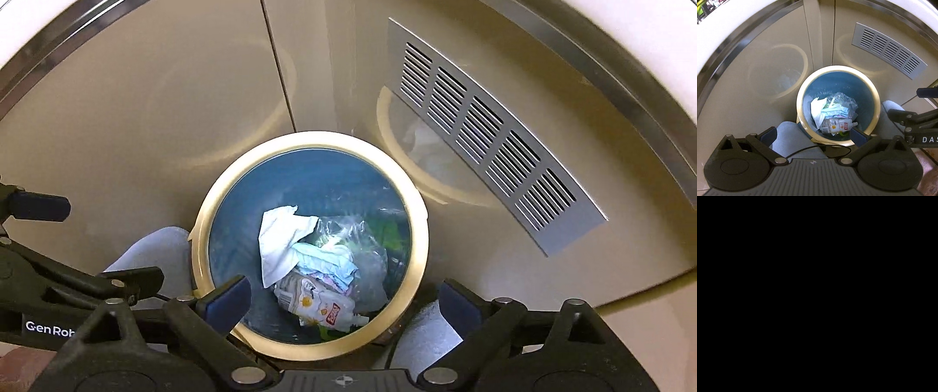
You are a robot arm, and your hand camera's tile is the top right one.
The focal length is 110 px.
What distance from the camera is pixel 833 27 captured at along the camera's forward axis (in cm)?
28.9

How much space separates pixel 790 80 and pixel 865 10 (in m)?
0.309

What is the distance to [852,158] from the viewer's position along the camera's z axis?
0.204ft

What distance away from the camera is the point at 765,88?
0.268 m

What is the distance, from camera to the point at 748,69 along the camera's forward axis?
0.626 ft

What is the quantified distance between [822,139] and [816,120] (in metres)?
0.202

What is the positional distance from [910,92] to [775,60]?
449 millimetres

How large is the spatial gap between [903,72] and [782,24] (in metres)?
0.362

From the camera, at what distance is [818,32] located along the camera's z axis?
337mm

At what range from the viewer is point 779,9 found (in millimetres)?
161

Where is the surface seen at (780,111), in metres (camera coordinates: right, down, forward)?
(-0.126, 0.041, 0.410)

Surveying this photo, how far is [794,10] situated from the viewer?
0.194 metres

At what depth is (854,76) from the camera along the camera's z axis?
0.407m

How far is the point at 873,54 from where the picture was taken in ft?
0.959

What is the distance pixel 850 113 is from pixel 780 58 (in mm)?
423

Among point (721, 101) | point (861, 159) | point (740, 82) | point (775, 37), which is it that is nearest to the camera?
point (861, 159)

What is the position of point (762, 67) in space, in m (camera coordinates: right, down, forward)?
(-0.115, -0.075, 0.223)

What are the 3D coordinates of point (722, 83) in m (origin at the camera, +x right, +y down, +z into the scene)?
(-0.162, -0.031, 0.146)

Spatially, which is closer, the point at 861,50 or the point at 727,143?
the point at 727,143

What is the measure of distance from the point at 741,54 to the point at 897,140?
0.246m

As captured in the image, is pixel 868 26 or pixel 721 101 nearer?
pixel 721 101

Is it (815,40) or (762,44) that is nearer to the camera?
(762,44)

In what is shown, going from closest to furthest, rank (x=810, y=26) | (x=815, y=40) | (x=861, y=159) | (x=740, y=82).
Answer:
(x=861, y=159) → (x=740, y=82) → (x=810, y=26) → (x=815, y=40)
